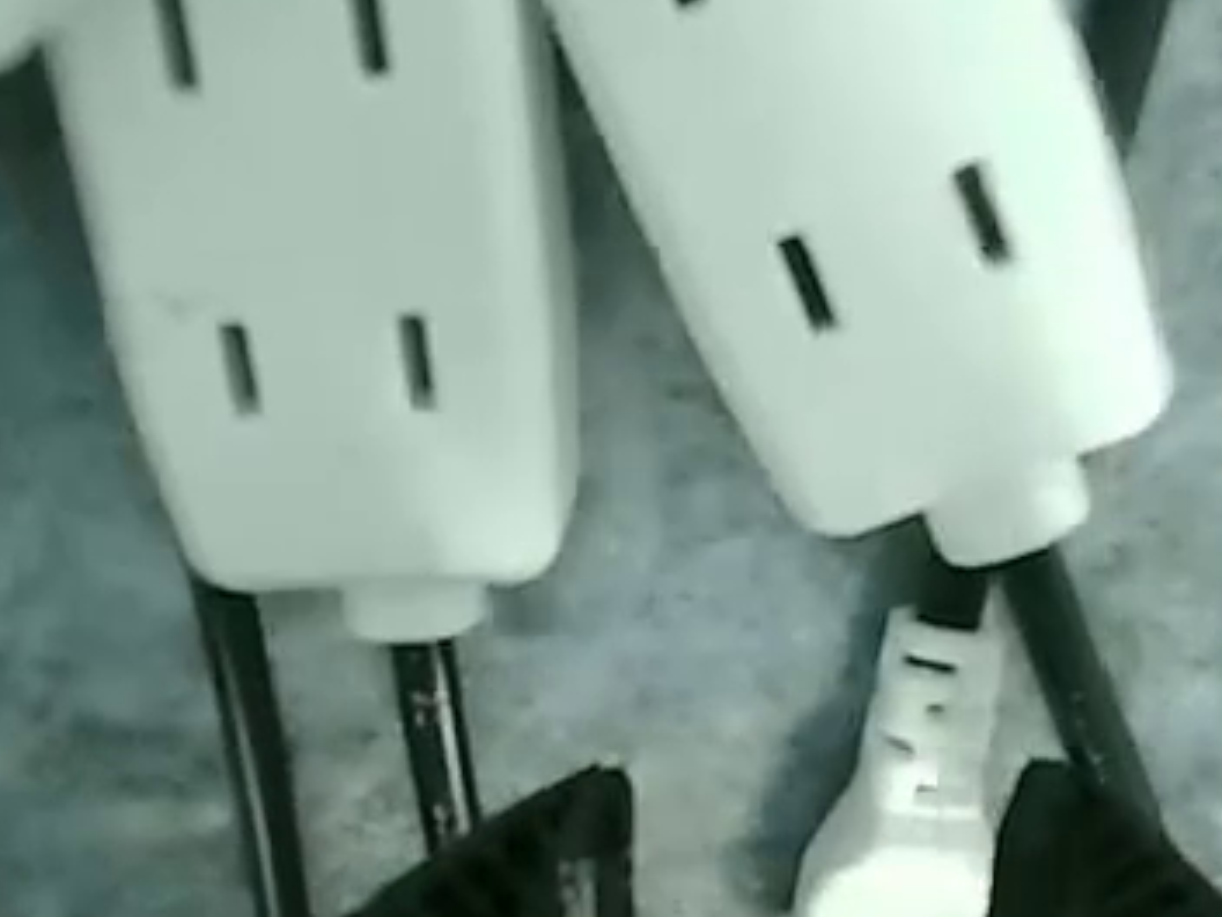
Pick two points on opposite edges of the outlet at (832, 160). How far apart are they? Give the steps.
Physical size ≈ 3.0 cm
Endpoints: (642, 229), (1093, 66)
Size in pixels = √((1093 − 642)² + (229 − 66)²) = 480 px
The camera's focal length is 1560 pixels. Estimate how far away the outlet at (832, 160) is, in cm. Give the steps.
Distance = focal length × physical size / size in pixels = 1560 × 3.0 / 480 = 9.8 cm
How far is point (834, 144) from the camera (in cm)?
9.7
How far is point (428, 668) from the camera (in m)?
0.13
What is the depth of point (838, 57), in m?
0.10
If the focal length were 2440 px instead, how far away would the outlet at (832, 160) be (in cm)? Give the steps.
Distance = focal length × physical size / size in pixels = 2440 × 3.0 / 480 = 15.2 cm
